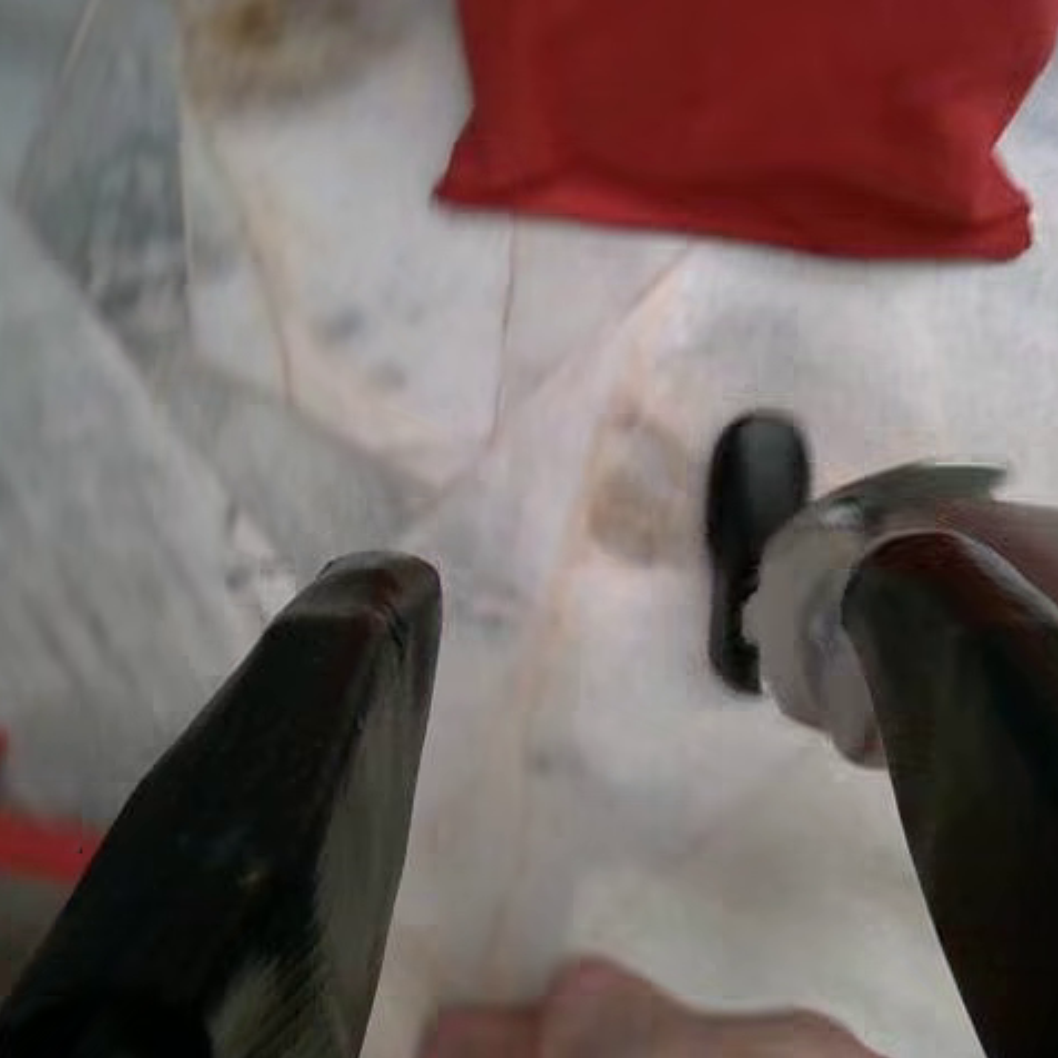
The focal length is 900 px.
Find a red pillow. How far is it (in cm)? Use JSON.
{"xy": [805, 123], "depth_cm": 50.7}
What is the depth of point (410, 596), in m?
0.086
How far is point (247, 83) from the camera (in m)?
0.638
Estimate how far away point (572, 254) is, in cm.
63.0
